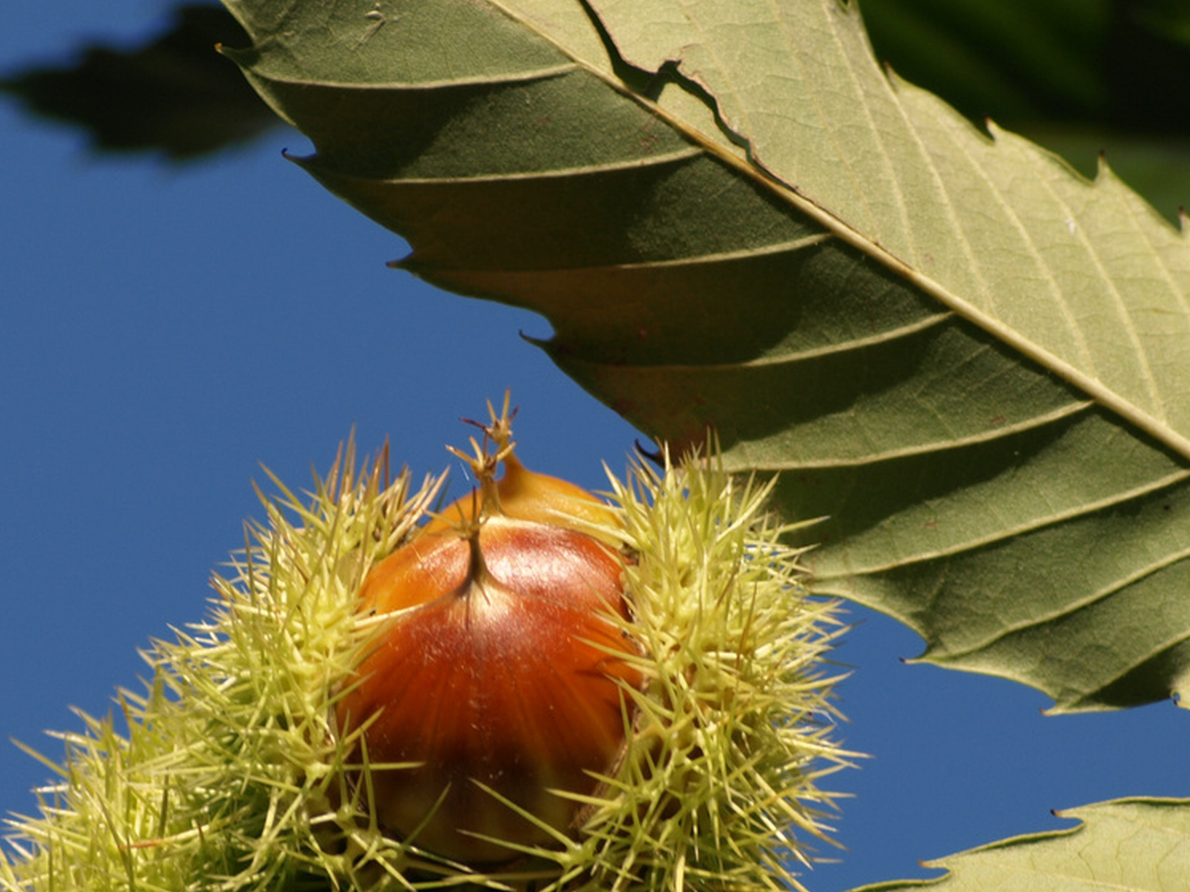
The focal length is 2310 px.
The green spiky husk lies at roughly 0.184 m from the camera.
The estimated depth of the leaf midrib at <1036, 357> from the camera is 0.197 m.
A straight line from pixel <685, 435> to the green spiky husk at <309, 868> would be 0.048 m long.
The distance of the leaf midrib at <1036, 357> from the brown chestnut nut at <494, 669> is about 0.056 m.
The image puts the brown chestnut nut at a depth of 0.180 m.
